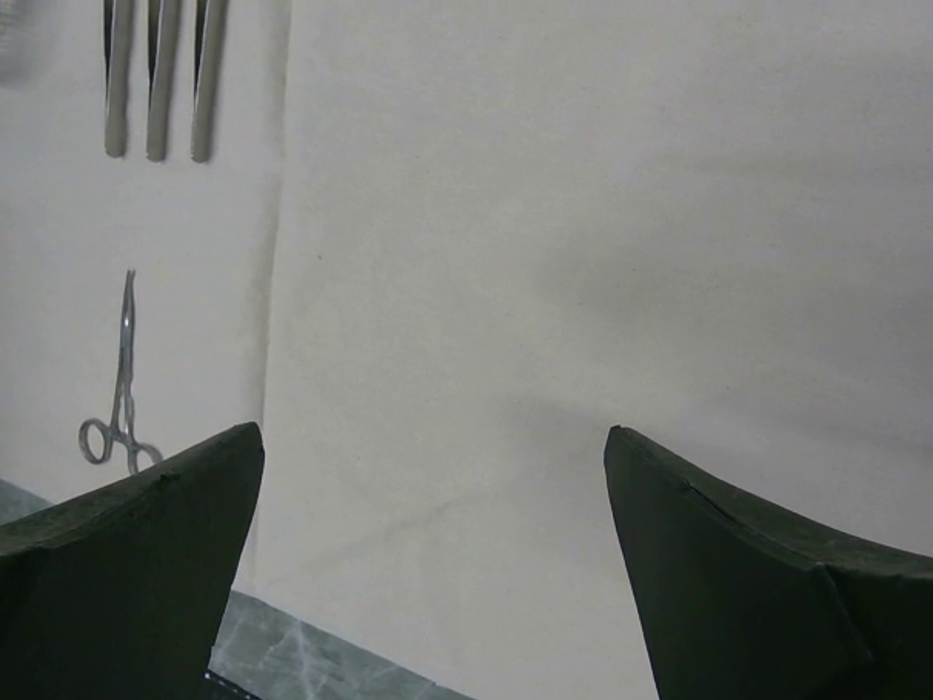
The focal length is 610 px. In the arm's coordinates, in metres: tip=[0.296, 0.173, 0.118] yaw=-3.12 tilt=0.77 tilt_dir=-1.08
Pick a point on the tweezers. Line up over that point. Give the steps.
Tweezers: at (120, 99)
Where the gripper would land: (548, 363)
Offset right in the image ≈ -0.217 m
Offset up in the image ≈ 0.118 m
Image right, in the arm's axes = (cos(yaw), sin(yaw)) = (cos(-3.12), sin(-3.12)) = (-1.000, -0.022)
Image up, in the arm's axes = (-sin(yaw), cos(yaw)) = (0.022, -1.000)
Move = offset right * image right + offset up * image up = -0.217 * (-1.000, -0.022) + 0.118 * (0.022, -1.000) = (0.220, -0.113) m
Target = tip + move = (0.296, 0.173) + (0.220, -0.113) = (0.516, 0.060) m
Distance to move = sqrt(0.220^2 + (-0.113)^2) = 0.247 m
Lined up before the move (within 0.02 m)? 0.247 >= 0.02, so no
